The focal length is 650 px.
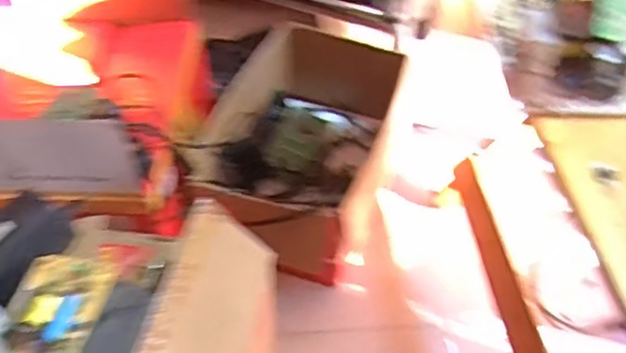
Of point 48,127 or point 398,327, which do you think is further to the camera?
point 398,327

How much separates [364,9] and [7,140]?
661 mm

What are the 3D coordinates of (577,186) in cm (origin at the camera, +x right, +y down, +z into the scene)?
(18.9, 0.7, 46.4)

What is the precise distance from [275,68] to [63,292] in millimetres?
627

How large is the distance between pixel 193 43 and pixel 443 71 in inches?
17.04

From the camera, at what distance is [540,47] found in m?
0.493

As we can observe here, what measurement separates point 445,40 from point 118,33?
21.94 inches

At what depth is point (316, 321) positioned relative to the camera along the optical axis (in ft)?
3.394

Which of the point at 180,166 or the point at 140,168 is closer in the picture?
the point at 140,168

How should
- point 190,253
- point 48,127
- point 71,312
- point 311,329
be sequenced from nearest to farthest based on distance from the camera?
point 71,312 → point 190,253 → point 48,127 → point 311,329

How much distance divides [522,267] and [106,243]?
2.169ft

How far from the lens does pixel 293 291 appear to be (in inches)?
41.48

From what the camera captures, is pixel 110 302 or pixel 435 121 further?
pixel 435 121

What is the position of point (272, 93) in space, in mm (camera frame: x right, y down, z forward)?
(-72, -145, 1141)

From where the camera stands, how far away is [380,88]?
1140 mm

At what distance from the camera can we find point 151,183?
83.0 centimetres

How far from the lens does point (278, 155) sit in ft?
3.788

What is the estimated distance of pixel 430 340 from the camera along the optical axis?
0.984m

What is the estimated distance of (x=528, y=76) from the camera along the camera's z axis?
0.507 meters

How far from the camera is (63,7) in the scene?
105.9cm

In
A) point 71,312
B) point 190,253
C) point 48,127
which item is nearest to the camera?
point 71,312

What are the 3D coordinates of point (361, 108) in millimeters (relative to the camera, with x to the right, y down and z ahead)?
(88, -124, 1195)

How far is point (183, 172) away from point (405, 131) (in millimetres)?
410
